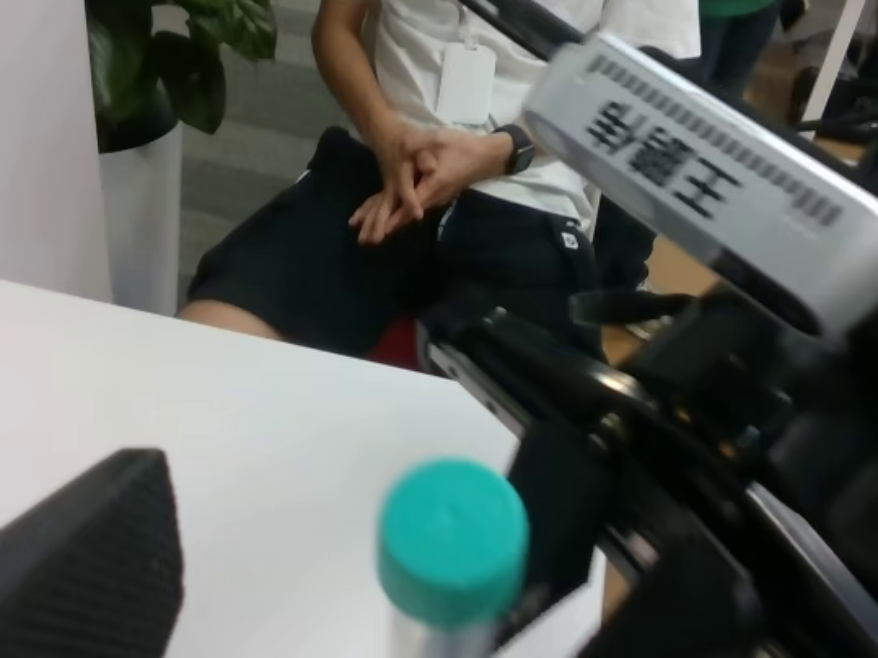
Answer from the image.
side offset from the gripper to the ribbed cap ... 14 mm left
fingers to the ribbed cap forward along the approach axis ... 9 mm
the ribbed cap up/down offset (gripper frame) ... 11 mm down
